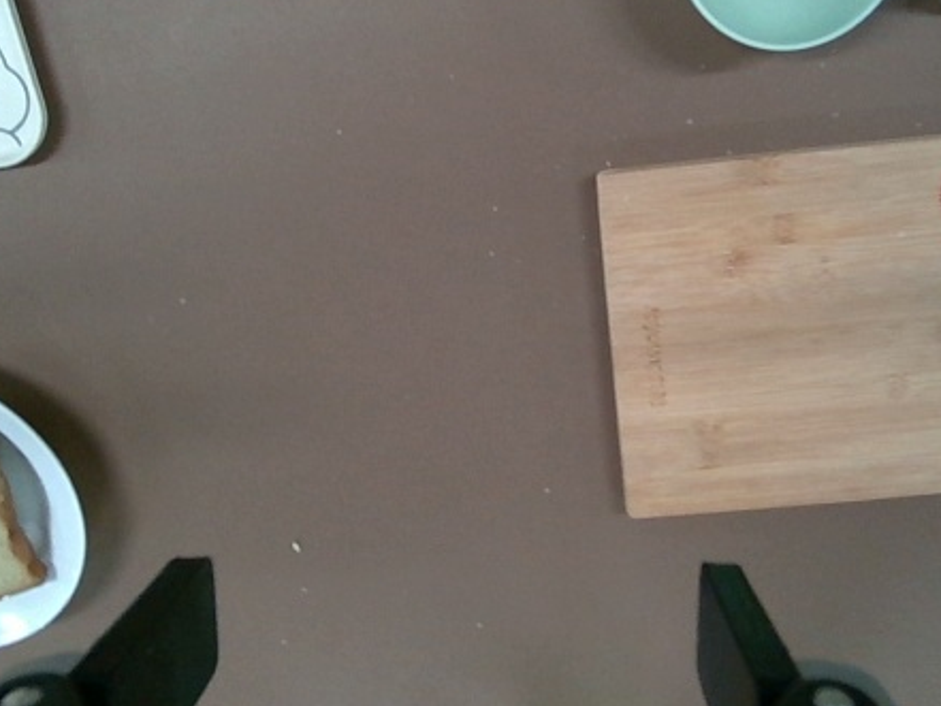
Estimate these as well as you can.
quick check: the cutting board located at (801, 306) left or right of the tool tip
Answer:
right
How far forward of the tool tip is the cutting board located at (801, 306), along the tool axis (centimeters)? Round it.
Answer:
35 centimeters
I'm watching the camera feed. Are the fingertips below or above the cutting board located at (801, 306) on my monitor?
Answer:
below
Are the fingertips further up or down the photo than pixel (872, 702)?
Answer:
up
